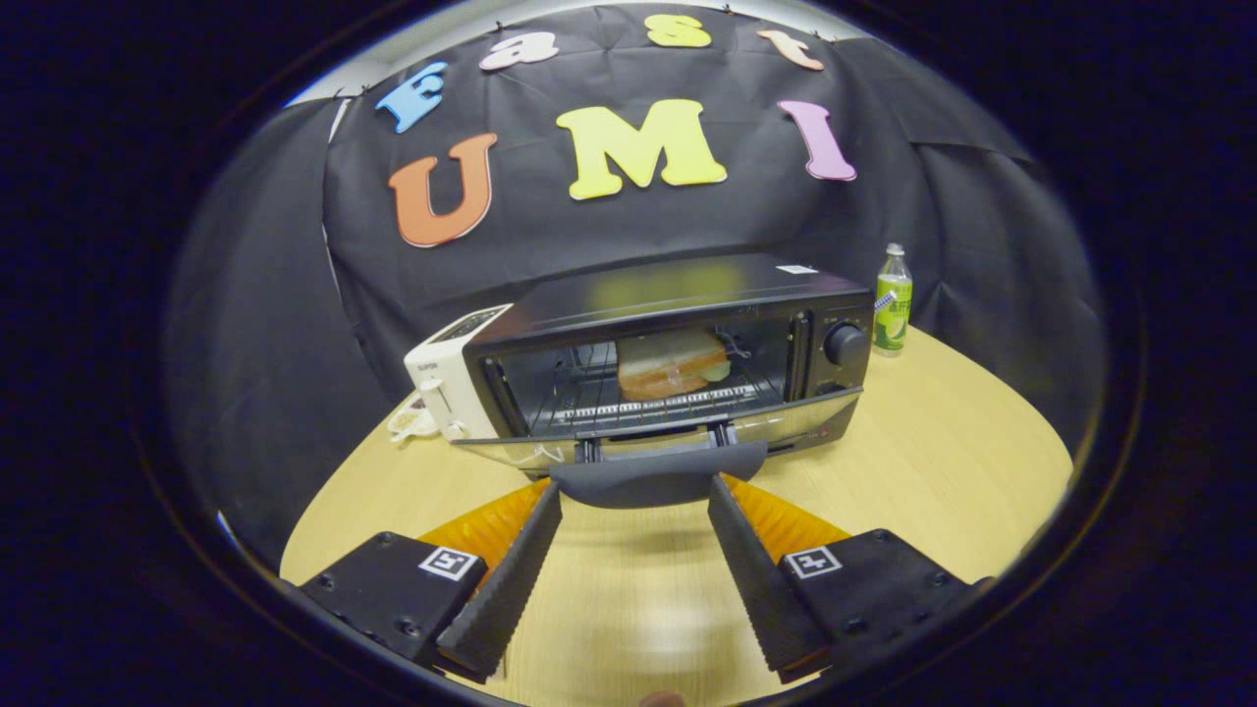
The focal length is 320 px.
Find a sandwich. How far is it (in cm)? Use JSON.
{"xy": [673, 364], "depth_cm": 31.9}
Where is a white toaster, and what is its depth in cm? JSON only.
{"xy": [448, 377], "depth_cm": 32.1}
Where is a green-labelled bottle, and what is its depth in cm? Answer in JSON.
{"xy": [898, 306], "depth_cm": 33.9}
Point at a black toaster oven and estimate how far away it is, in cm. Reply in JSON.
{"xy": [687, 294], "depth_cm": 24.2}
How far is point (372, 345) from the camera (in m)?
0.62
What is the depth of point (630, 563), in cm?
20.5
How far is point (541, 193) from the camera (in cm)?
56.1
